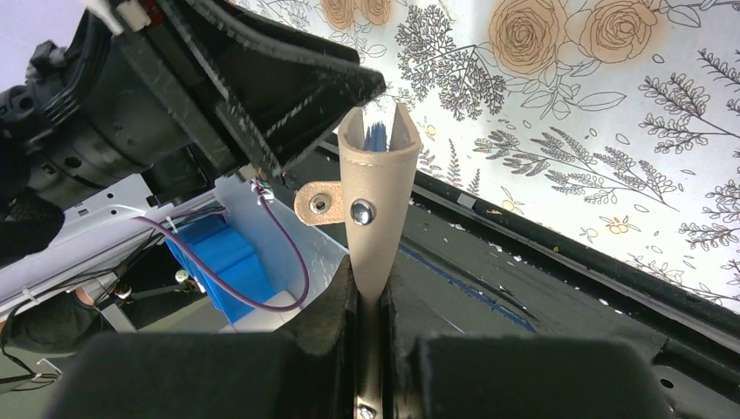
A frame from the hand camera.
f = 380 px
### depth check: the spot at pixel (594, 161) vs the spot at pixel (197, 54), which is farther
spot at pixel (594, 161)

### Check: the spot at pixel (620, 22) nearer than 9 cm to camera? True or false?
false

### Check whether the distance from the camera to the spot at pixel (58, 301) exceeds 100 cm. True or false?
false

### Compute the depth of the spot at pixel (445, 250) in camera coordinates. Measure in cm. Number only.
31.7

